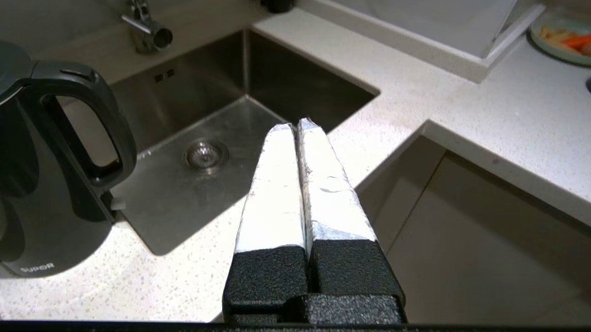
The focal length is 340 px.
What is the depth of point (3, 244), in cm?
33.3
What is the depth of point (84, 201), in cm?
36.7
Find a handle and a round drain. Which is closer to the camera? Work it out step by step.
Handle: pixel (68, 79), depth ≈ 27.4 cm
Round drain: pixel (205, 155), depth ≈ 79.4 cm
Compare the depths: 27.4 < 79.4
Closer: handle
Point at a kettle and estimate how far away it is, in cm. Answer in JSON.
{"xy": [22, 186], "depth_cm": 29.9}
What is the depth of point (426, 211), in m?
0.744
